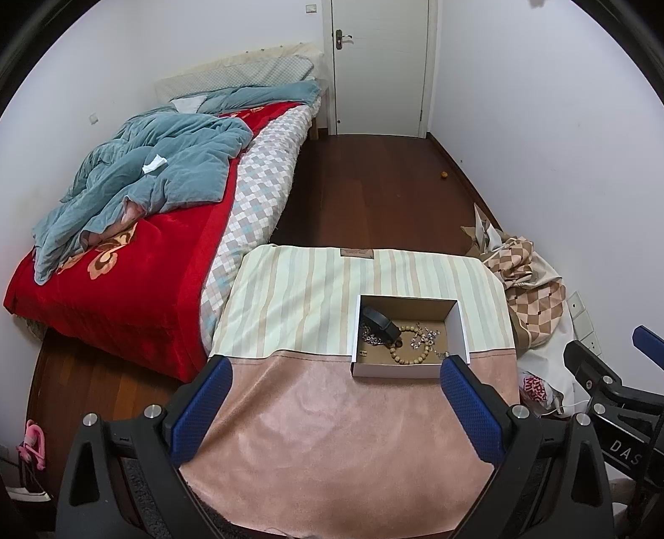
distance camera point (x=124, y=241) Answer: around 60.5 cm
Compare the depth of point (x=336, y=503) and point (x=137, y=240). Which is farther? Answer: point (x=137, y=240)
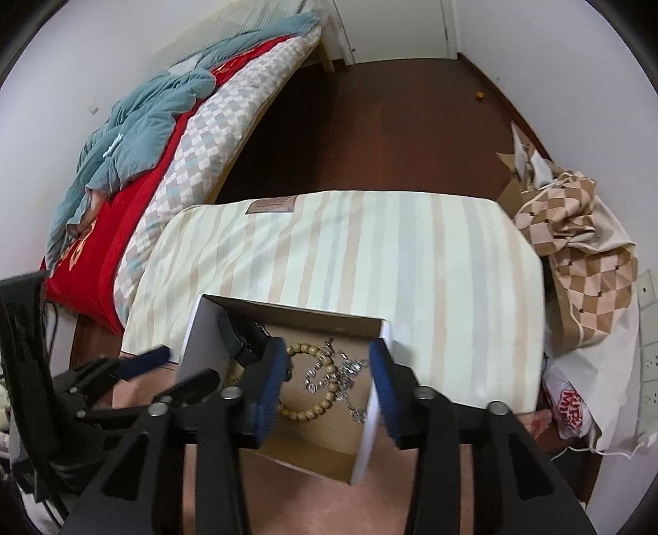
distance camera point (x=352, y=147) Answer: around 102.2 cm
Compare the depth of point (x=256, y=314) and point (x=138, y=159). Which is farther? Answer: point (x=138, y=159)
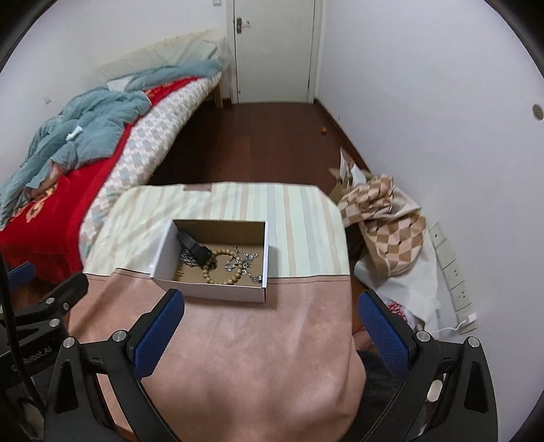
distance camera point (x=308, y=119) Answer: around 177.9 cm
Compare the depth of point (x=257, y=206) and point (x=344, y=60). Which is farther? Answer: point (x=344, y=60)
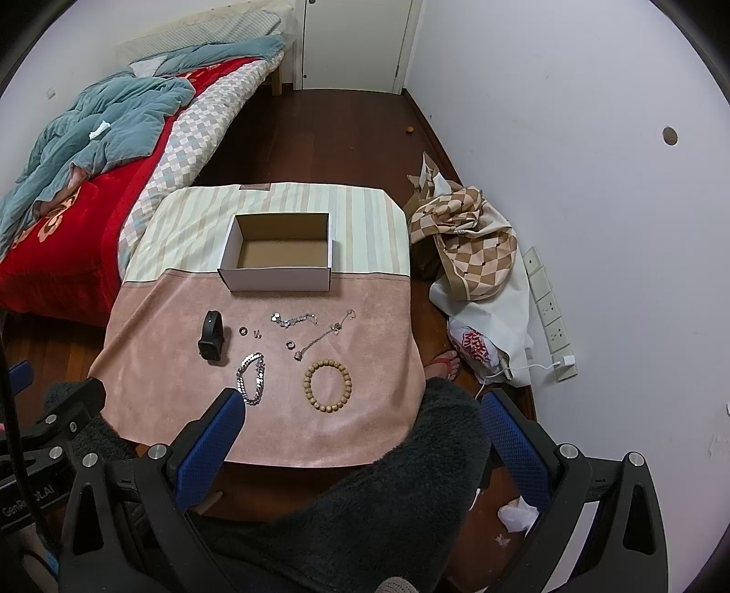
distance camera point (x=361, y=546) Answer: around 25.0 cm
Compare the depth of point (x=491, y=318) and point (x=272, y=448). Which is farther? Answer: point (x=491, y=318)
